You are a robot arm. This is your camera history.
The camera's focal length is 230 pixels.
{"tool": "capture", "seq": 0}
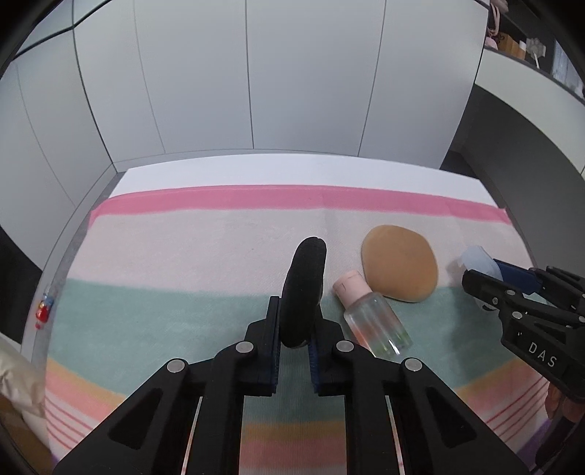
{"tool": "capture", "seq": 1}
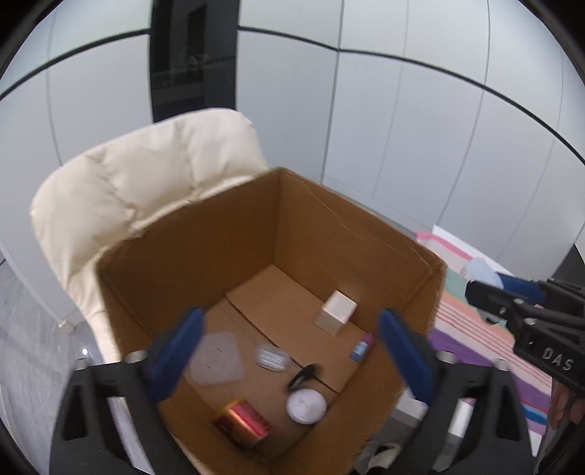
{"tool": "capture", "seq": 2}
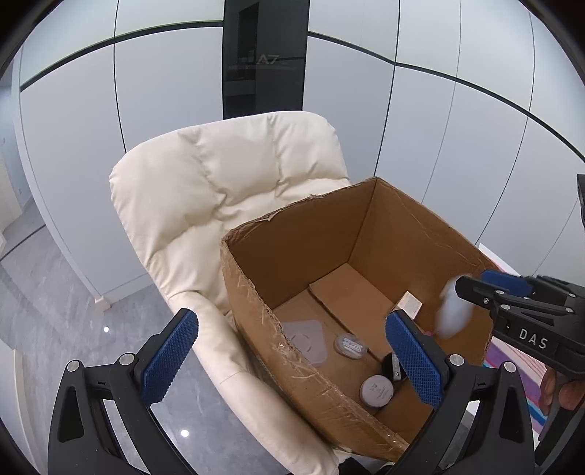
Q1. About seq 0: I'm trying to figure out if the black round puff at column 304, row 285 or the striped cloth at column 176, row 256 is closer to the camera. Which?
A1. black round puff

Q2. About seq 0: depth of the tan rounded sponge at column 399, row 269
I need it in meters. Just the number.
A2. 0.143

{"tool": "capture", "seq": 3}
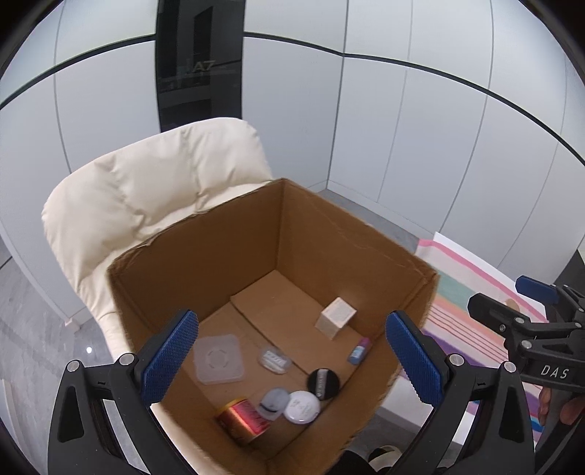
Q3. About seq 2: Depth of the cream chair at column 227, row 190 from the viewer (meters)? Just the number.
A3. 0.400

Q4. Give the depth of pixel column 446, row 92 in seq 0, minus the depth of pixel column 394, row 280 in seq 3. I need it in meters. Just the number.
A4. 0.284

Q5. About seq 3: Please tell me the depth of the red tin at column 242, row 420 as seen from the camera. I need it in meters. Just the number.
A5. 0.224

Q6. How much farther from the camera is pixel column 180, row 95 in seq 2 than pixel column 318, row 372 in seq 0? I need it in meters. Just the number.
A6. 0.485

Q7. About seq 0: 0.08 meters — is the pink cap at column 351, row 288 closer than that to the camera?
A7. no

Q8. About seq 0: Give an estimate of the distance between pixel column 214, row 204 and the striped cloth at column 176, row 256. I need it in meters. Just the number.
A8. 0.061

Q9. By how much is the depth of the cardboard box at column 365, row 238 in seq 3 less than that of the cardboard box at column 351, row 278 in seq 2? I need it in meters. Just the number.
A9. 0.174

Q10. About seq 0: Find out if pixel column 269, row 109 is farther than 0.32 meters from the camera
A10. yes

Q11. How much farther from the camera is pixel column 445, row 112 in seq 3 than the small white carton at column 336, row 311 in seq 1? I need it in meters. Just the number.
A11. 0.463

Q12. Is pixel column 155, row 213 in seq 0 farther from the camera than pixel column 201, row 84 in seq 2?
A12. no

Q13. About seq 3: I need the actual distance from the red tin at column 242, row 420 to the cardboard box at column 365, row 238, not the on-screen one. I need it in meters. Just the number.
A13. 0.298

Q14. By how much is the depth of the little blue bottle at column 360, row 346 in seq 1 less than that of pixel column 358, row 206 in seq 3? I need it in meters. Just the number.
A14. 1.189

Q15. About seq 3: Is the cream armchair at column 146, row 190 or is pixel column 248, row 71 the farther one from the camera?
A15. pixel column 248, row 71

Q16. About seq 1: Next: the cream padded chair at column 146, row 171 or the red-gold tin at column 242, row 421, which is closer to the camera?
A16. red-gold tin

